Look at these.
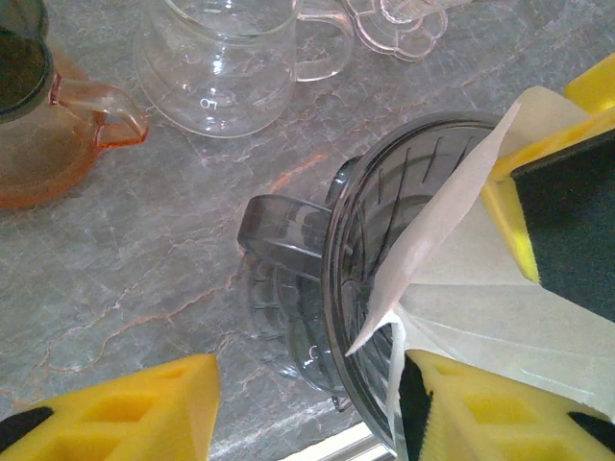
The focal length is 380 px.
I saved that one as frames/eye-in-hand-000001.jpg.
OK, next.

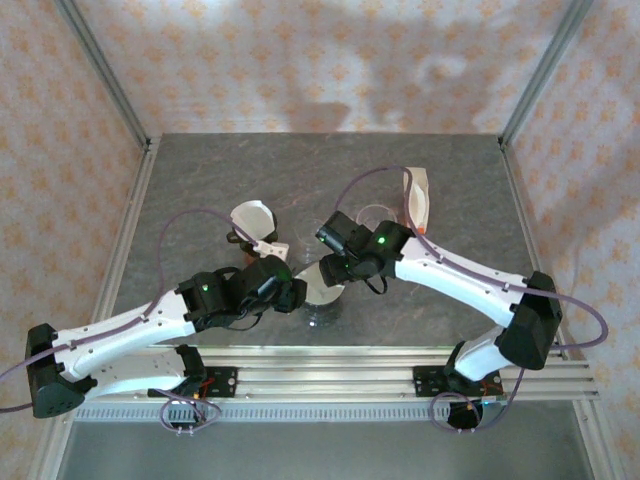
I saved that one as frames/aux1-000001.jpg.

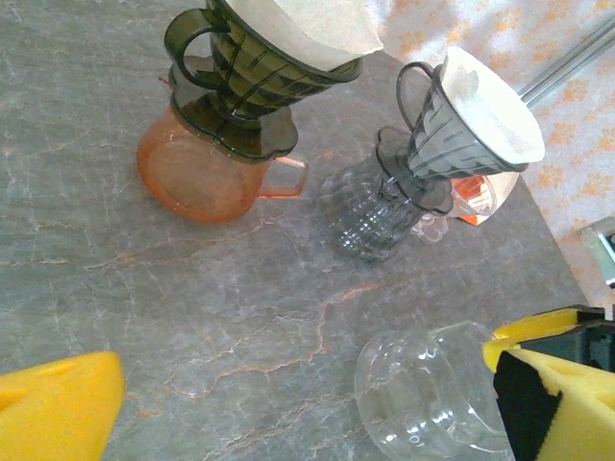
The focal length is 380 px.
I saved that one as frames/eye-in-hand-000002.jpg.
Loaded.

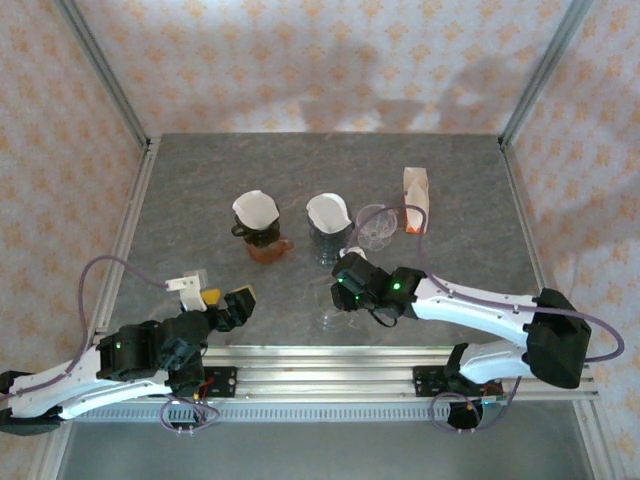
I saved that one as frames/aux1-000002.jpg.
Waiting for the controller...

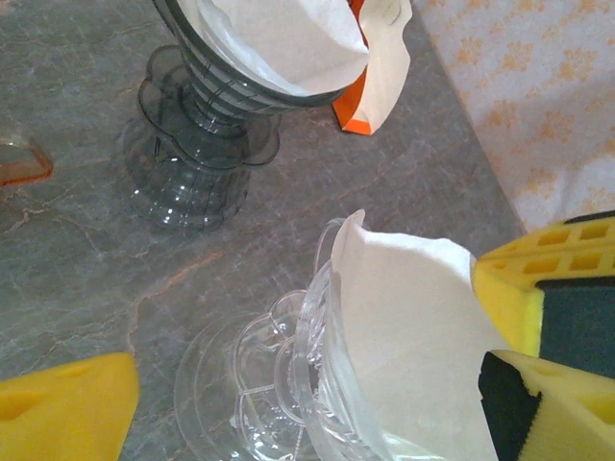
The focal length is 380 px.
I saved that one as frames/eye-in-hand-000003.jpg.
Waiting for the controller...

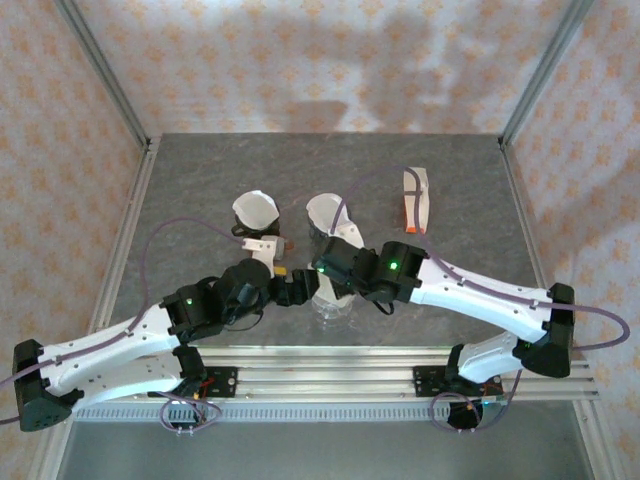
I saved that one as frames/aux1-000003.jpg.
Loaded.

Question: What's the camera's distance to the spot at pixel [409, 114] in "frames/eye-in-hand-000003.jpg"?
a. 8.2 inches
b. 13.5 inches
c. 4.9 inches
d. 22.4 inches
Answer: d.

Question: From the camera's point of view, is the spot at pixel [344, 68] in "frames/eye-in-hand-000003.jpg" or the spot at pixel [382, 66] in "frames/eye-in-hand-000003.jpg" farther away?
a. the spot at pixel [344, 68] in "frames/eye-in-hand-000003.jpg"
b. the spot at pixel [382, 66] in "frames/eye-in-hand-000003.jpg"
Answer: b.

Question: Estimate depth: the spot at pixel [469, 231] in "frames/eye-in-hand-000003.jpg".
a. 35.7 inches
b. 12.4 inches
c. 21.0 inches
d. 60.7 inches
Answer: c.

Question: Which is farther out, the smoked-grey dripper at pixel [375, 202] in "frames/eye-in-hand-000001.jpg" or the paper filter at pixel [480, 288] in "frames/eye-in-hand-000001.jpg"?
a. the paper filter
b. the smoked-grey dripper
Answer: a.

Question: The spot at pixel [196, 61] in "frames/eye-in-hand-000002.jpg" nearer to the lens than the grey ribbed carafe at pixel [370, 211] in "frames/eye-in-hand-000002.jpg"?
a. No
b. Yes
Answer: b.

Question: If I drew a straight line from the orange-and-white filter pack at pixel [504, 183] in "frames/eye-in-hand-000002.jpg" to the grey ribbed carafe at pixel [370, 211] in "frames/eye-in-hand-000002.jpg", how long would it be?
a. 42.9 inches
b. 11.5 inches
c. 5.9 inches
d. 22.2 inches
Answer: b.

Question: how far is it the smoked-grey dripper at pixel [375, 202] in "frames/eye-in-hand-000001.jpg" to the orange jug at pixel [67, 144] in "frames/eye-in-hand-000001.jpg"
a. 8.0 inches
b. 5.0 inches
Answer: a.

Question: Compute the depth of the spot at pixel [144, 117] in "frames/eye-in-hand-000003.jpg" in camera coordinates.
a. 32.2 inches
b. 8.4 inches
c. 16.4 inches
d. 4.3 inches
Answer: b.

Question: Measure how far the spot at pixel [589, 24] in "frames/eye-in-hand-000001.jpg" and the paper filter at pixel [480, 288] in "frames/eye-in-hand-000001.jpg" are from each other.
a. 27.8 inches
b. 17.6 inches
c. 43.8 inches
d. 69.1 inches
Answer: b.

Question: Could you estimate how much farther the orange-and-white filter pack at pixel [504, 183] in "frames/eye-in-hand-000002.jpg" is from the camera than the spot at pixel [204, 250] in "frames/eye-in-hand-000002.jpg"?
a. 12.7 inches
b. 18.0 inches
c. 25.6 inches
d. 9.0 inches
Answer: d.

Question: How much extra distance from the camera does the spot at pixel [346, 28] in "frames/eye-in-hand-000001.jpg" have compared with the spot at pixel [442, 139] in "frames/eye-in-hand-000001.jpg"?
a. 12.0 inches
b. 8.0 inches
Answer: b.

